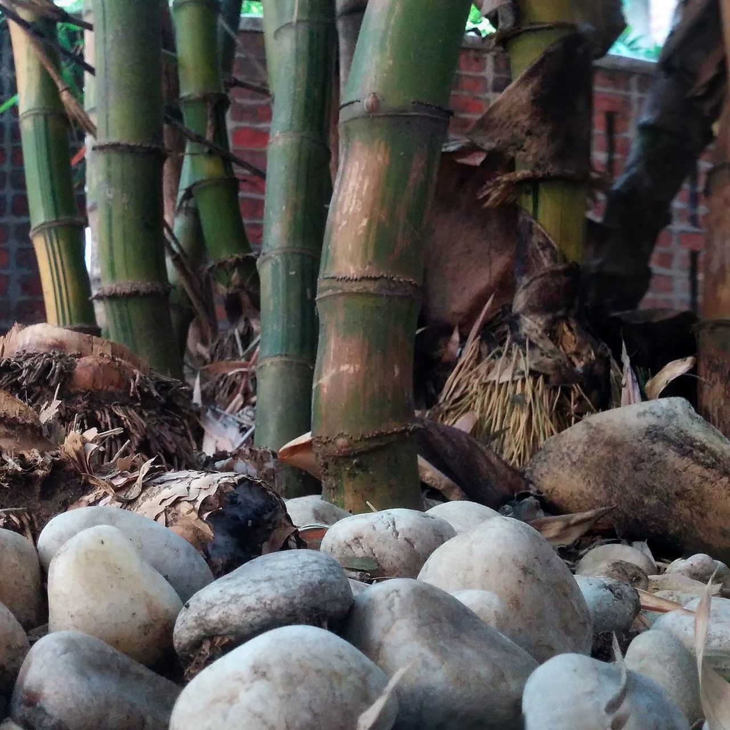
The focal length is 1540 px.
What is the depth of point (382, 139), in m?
1.781
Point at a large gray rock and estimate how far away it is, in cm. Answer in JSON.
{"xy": [266, 599], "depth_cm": 129.6}
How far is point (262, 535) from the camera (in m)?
1.520
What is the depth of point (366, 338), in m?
1.773
